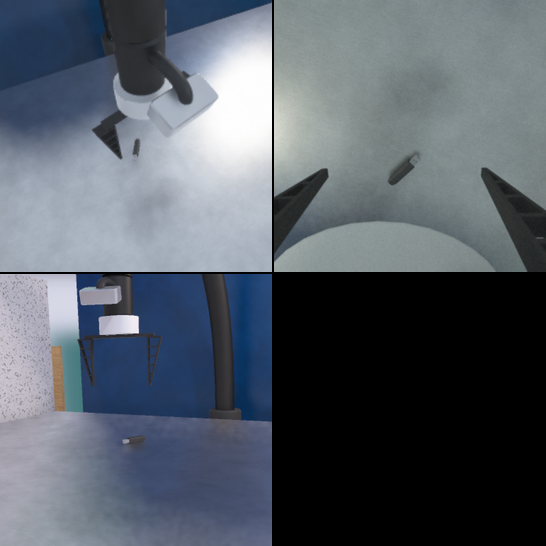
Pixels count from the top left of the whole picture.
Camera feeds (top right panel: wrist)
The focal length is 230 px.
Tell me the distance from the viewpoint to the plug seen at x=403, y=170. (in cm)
28.1 cm

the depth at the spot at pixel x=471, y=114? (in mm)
268 mm

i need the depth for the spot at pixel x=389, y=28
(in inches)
9.5 in

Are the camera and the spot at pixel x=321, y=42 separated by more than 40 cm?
no

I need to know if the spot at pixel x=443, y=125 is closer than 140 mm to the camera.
no

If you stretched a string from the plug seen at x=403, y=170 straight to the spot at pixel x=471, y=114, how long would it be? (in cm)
10.8 cm

